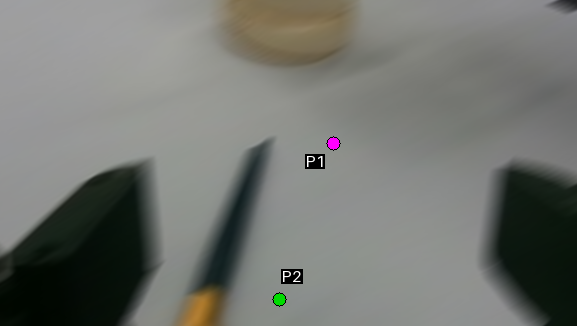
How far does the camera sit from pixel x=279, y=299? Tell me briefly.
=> From the lens, pixel x=279, y=299 is about 8.1 in away.
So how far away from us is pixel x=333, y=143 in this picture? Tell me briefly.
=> The picture puts pixel x=333, y=143 at a depth of 11.3 in.
